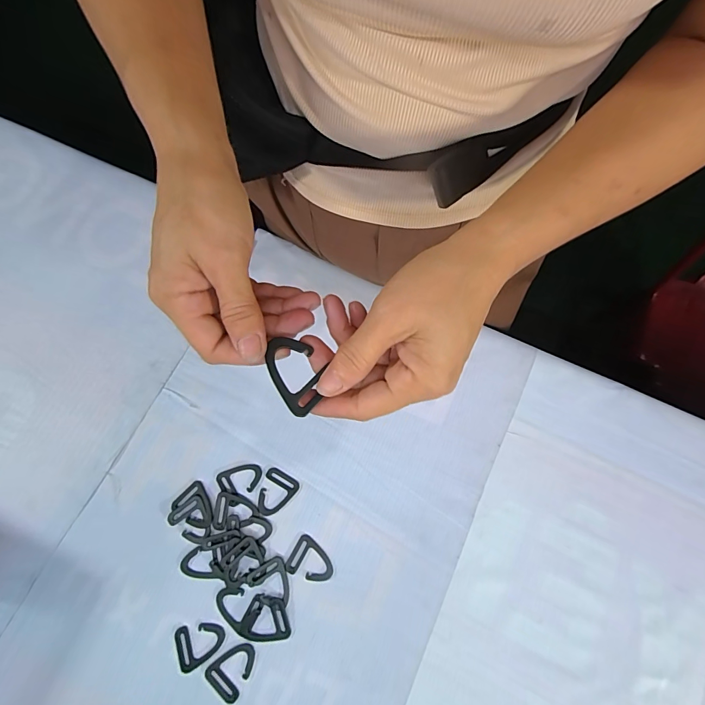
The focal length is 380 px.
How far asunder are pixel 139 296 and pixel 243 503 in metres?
0.264

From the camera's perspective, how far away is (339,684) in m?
0.345

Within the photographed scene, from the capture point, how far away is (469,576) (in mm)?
367

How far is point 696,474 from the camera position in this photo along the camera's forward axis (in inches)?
15.34

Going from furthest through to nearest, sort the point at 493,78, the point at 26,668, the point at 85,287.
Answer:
the point at 85,287 → the point at 26,668 → the point at 493,78

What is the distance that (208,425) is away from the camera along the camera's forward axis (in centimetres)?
40.7

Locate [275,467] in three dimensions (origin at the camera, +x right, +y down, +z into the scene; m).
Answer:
(-0.080, 0.120, 0.394)

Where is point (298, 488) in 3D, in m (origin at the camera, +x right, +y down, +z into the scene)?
(-0.055, 0.140, 0.388)

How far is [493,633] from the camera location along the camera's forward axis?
354 millimetres

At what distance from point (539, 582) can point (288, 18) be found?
0.500m

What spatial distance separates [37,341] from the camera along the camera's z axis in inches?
17.05

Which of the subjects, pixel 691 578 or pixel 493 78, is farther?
pixel 691 578

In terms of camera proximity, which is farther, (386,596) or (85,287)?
(85,287)

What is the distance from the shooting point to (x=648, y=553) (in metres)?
0.371

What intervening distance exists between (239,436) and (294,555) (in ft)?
0.429

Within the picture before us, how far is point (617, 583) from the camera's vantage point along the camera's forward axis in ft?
1.207

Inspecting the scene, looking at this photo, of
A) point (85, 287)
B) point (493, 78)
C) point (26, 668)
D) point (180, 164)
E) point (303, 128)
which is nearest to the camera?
point (180, 164)

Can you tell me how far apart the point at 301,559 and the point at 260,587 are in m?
0.044

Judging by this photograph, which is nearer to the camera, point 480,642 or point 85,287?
point 480,642

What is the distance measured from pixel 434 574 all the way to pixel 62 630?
35.5 centimetres

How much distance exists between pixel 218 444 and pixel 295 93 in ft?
1.072

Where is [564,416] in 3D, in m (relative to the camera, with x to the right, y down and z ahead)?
(0.229, 0.069, 0.409)

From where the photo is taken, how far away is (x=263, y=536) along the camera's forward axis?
0.376 meters
